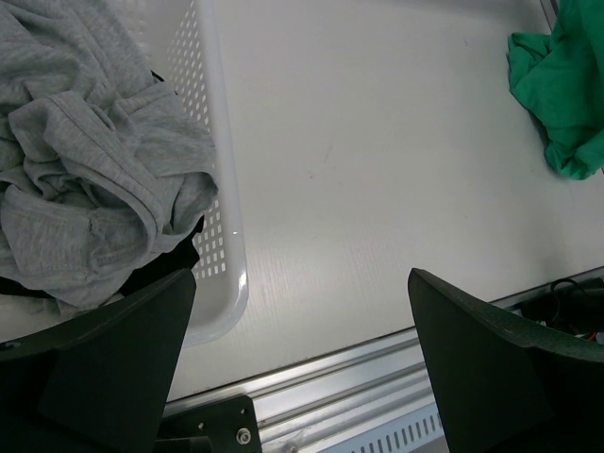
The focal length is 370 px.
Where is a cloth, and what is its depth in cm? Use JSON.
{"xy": [557, 70], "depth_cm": 62.0}
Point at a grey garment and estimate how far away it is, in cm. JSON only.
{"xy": [108, 184], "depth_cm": 20.8}
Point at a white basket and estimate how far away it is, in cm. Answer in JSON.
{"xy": [175, 32], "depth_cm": 36.3}
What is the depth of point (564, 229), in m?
0.62
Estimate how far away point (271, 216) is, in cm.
41.9
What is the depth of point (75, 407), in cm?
7.4
